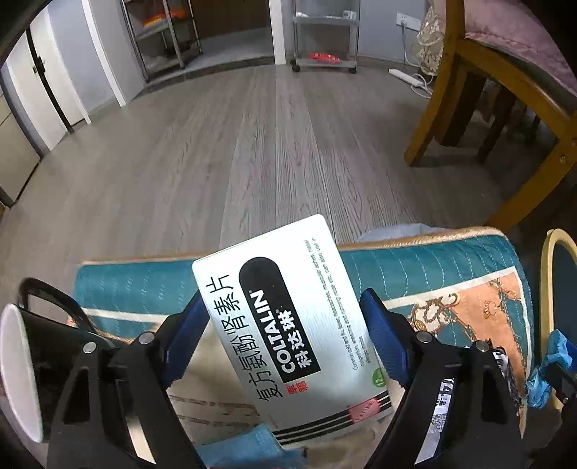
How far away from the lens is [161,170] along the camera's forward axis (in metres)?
0.590

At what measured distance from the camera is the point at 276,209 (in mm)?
485

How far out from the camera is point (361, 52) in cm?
94.1

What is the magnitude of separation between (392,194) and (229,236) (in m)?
0.393

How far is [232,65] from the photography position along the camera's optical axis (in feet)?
3.616

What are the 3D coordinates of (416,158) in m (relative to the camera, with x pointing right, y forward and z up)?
(0.361, 0.511, 0.216)

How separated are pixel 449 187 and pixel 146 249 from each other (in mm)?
819

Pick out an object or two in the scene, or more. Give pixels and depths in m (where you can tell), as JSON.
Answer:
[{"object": "patterned cushion", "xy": [451, 260], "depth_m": 0.152}, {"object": "white COLTALIN medicine box", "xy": [289, 325], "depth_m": 0.095}, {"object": "black mug", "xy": [32, 364]}]

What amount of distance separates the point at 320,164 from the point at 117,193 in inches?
25.48

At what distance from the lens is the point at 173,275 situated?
0.157 meters

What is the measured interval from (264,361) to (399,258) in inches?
5.00

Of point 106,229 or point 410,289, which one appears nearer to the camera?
point 410,289

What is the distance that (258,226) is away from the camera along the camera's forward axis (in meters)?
0.466

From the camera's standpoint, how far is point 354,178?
52.0 centimetres

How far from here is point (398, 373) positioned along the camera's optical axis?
65 millimetres

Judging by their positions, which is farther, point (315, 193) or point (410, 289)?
point (315, 193)

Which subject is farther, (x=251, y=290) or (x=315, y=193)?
(x=315, y=193)

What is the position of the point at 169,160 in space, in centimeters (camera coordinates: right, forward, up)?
(-37.3, 61.1, 24.4)
